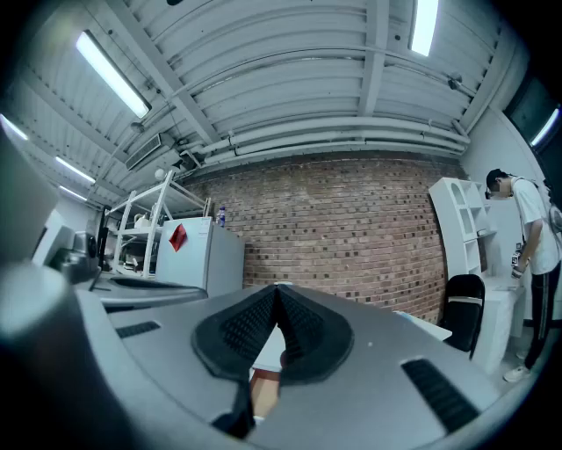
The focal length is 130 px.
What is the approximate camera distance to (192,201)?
1.35m

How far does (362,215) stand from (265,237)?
968 mm

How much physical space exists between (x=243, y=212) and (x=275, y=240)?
0.49 m

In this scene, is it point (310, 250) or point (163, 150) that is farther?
point (163, 150)

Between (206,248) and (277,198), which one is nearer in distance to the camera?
(206,248)

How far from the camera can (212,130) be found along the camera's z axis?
1.44m

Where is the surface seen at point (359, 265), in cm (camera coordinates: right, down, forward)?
(70.6, 38.2, 103.2)

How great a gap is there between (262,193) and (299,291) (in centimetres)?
144.7

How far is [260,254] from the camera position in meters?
1.27

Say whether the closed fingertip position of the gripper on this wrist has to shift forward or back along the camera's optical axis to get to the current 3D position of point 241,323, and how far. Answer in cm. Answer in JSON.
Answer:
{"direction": "back", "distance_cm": 4.7}

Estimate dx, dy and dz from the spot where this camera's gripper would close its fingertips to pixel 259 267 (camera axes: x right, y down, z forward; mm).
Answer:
(-179, 381, 1121)

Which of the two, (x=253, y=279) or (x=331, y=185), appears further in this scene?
(x=331, y=185)

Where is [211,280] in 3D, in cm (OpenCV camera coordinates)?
(-42.6, 36.9, 74.7)

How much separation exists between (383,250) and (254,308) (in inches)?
53.70

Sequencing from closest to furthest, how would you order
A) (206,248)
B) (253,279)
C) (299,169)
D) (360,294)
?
(206,248) < (360,294) < (253,279) < (299,169)

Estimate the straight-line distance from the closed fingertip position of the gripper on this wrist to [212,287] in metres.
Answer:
0.85

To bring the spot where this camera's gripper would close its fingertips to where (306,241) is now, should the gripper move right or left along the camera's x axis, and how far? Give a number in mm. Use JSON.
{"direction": "right", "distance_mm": 257}

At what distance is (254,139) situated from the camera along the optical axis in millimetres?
1429

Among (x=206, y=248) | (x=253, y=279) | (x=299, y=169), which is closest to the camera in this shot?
(x=206, y=248)

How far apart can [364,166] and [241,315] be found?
173.8cm

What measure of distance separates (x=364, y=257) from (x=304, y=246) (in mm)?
559

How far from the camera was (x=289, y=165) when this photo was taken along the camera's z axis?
1.52m

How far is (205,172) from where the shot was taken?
6.069ft

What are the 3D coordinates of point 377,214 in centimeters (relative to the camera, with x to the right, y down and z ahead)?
(95.4, -7.1, 112.3)

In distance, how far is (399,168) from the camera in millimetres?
1200

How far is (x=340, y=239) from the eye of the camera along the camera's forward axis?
1.14 m

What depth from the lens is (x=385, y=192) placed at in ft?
3.83
